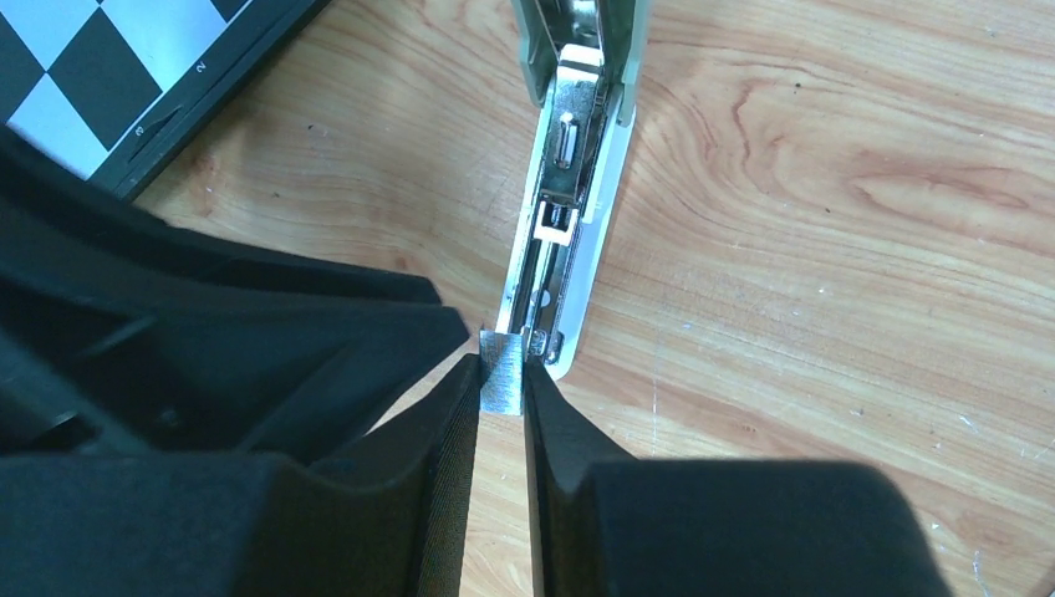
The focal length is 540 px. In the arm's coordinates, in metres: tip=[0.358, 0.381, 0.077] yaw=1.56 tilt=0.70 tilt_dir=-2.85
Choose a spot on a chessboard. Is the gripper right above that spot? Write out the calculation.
Chessboard: pixel (122, 69)
Where the gripper would land: (501, 365)
Gap right in the picture ~ -0.147 m
Gap up in the picture ~ 0.089 m
Picture right, in the arm's axes = (cos(yaw), sin(yaw)) = (cos(1.56), sin(1.56)) = (0.011, 1.000)
Picture up, in the arm's axes = (-sin(yaw), cos(yaw)) = (-1.000, 0.011)
Move = gap right * picture right + gap up * picture up = -0.147 * (0.011, 1.000) + 0.089 * (-1.000, 0.011) = (-0.091, -0.146) m
Goal = tip + move = (0.358, 0.381) + (-0.091, -0.146) = (0.267, 0.235) m
Length of the move = sqrt((-0.091)**2 + (-0.146)**2) = 0.172 m
Lined up (within 0.02 m)? 0.172 >= 0.02, so no
